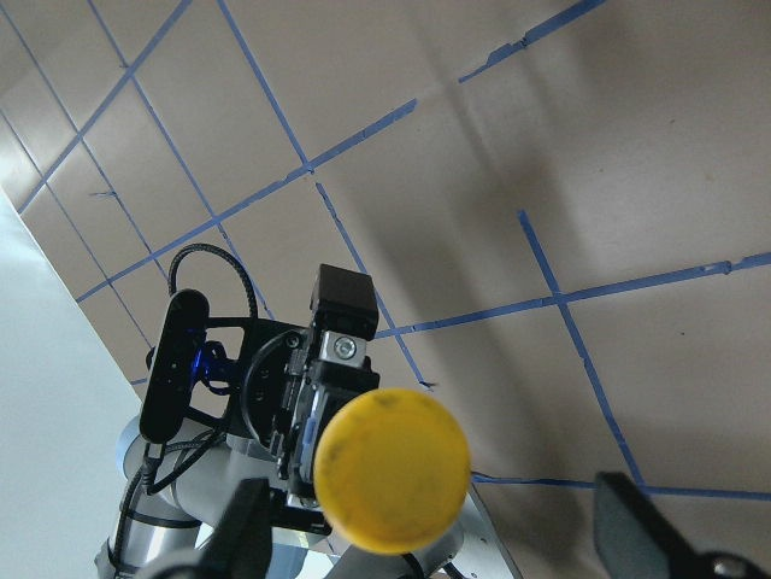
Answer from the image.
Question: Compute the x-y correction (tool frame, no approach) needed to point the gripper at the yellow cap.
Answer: 11 millimeters left / 9 millimeters up

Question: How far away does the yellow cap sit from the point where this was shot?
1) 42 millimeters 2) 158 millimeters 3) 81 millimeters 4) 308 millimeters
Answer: 2

